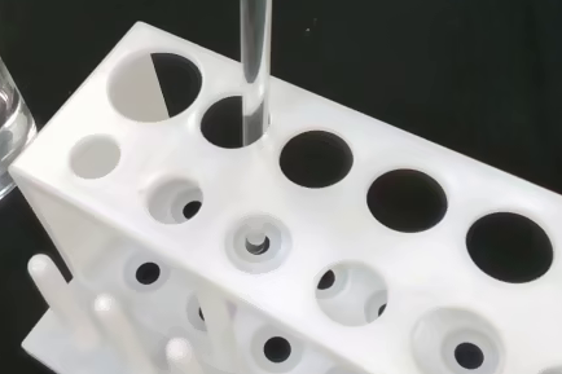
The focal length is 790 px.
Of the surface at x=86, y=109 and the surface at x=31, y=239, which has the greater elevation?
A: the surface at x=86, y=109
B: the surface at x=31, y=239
A

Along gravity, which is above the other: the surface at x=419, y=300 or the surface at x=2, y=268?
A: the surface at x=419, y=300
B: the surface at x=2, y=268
A

